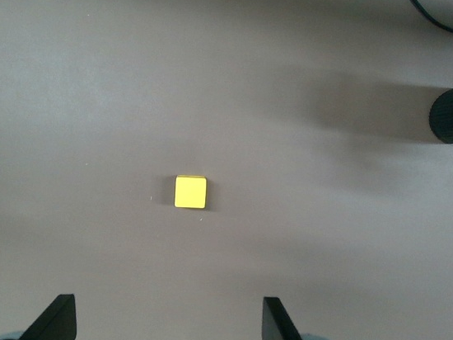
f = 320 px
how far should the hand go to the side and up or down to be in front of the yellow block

Move the gripper 0.009 meters right and 0.019 meters up.

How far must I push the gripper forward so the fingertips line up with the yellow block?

I'd say 0.366 meters.

